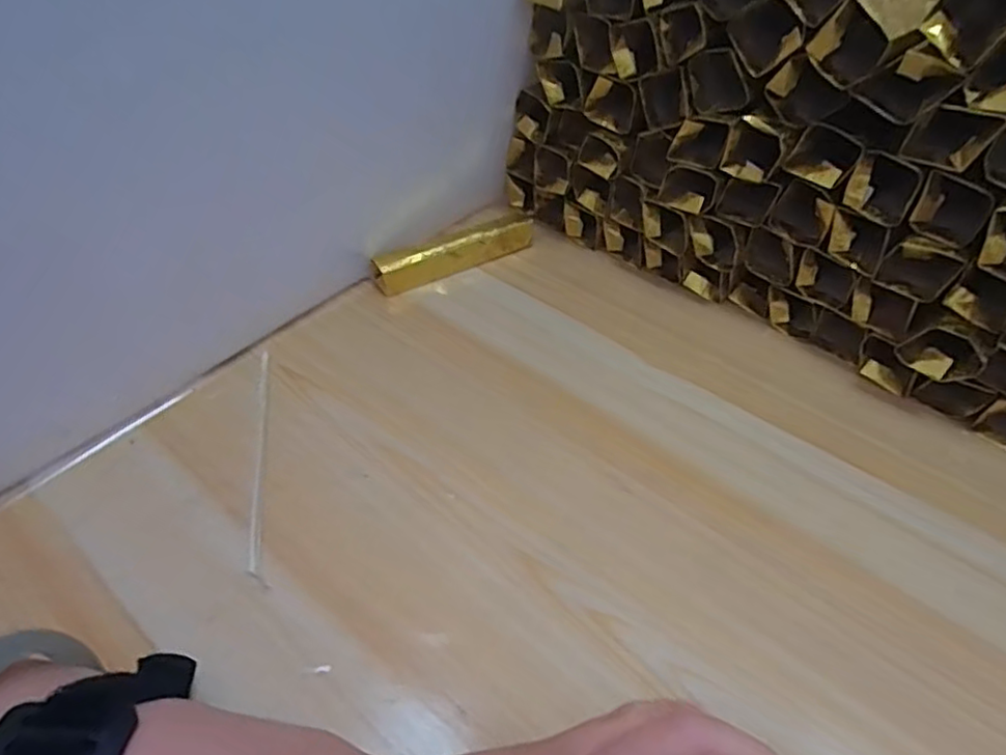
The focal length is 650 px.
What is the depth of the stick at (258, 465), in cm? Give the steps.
Edges: (264, 350), (254, 578)
Physical size: about 11.1 cm
Size in the image = sqrt((264 - 254)^2 + (578 - 350)^2) = 228 px
Depth = focal length * physical size / size in the image = 650 * 11.1 / 228 = 31.6 cm
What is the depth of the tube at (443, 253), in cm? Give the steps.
Edges: (373, 281), (533, 224)
Physical size: about 11.1 cm
Size in the image = sqrt((533 - 373)^2 + (281 - 224)^2) = 170 px
Depth = focal length * physical size / size in the image = 650 * 11.1 / 170 = 42.4 cm
